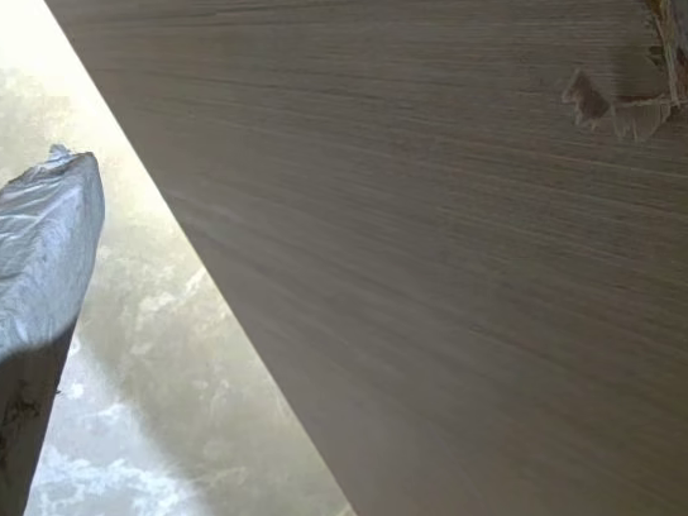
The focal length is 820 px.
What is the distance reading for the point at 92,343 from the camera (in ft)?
1.604

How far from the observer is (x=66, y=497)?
492mm

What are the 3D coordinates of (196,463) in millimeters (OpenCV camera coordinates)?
(-96, 132, 530)

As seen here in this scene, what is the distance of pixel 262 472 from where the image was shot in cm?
55.9

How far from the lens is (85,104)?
43.1 centimetres

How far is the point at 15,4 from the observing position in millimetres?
399

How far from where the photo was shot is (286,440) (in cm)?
56.4

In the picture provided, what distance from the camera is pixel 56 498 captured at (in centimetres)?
49.1

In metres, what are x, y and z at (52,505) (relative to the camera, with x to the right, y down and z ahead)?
(-0.176, 0.148, 0.493)

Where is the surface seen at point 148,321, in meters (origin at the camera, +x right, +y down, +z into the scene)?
(-0.116, 0.037, 0.483)

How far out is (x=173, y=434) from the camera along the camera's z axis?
515 mm

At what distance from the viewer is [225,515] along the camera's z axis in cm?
55.5
